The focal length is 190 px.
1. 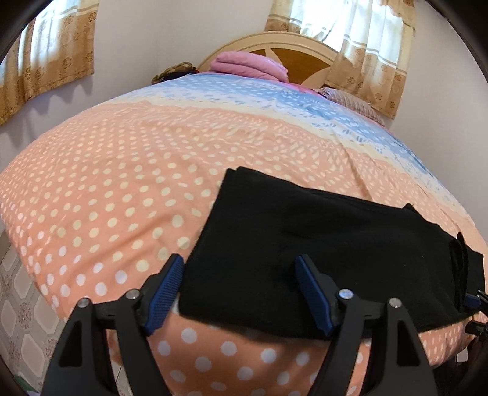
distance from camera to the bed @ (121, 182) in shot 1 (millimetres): 167
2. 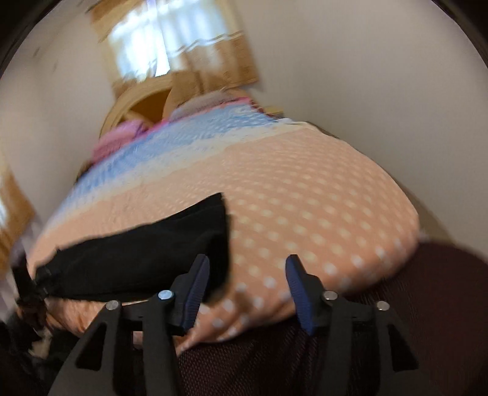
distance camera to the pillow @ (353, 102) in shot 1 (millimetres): 1164
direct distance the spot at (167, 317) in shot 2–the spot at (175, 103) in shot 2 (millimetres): 2025
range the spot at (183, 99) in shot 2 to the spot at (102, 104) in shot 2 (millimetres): 1048
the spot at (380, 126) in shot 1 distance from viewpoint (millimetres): 1060
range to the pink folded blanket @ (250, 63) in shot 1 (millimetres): 1079
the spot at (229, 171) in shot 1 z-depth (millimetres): 166
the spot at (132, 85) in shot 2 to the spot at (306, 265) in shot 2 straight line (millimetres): 2235
